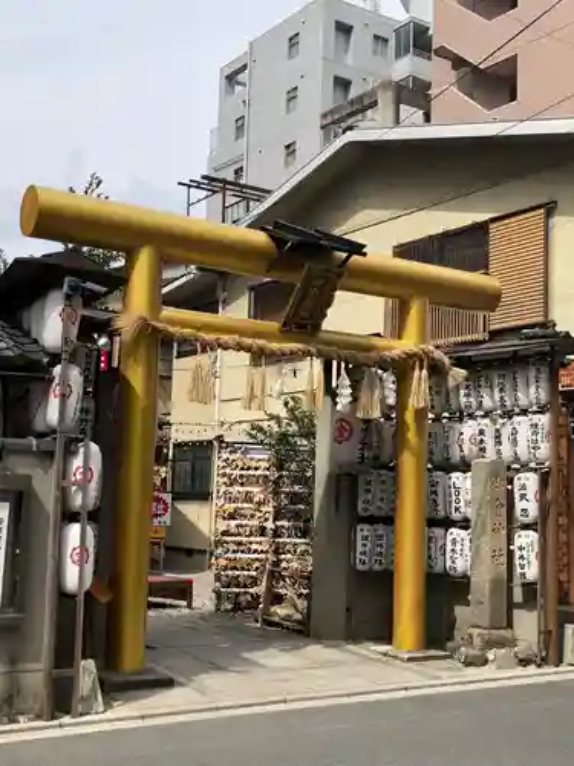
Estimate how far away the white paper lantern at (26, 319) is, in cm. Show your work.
Edge pixels: (28, 306), (28, 332)
Physical size ≈ 28.1 cm
Size in pixels = 332 − 306 = 26 px
Focal length ≈ 960 px
Distance from the camera = focal length × physical size / size in pixels = 960 × 28.1 / 26 = 1037.5 cm
